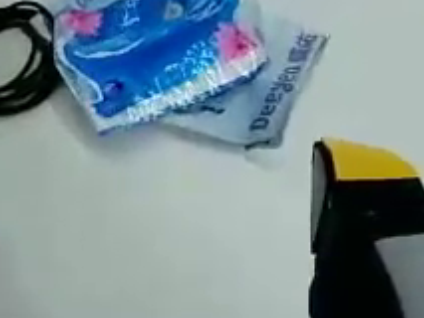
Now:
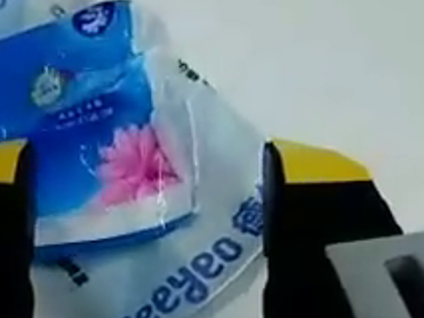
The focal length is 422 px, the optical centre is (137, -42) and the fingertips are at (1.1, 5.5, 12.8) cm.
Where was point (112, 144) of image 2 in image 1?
[219, 30]
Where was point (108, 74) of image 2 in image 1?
out of view
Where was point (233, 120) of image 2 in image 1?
[273, 16]
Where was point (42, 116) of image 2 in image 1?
[175, 24]
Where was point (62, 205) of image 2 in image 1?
[199, 70]
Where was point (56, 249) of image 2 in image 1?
[203, 98]
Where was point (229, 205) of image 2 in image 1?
[284, 53]
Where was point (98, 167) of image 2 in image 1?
[214, 45]
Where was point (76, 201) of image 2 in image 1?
[206, 66]
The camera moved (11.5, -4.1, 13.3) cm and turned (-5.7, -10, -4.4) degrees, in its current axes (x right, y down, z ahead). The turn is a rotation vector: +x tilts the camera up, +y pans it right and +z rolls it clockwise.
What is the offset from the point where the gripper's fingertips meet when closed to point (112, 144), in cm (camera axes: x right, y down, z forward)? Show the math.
Match in image 1: (219, 30)
Lens distortion: significant, but it mostly cancels in the depth
With the camera's turn undone = (219, 30) rotated by (5.7, 10, 4.4) degrees = (293, -1)
Disparity in x = 293 - 112 = 181 px
Pixels from centre = 293 - 137 = 156 px
Depth = (focal length * move right - pixels from centre * move ahead) / disparity = (422 * 11.5 - 156 * 13.3) / 181 = (4853 - 2074.8) / 181 = 2778.2 / 181 = 15.3 cm
Right of the camera: about -1.0 cm
Down from the camera: about 7.3 cm
Offset = (right, down, depth) - fingertips = (-1.0, 7.3, 15.3) - (1.1, 5.5, 12.8) = (-2.1, 1.8, 2.5) cm
Between the fingers? no
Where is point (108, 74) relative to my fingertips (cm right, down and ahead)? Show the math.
Match in image 1: out of view, so can't triangulate
Depth: about 15.2 cm
Right of the camera = (x - centre x) * depth / focal length = (108 - 137) * 15.2 / 422 = -1.0 cm
Down from the camera = (y - centre y) * depth / focal length = (74 - (-42)) * 15.2 / 422 = 4.2 cm
Offset = (right, down, depth) - fingertips = (-1.0, 4.2, 15.2) - (1.1, 5.5, 12.8) = (-2.1, -1.3, 2.4) cm
Between the fingers? no
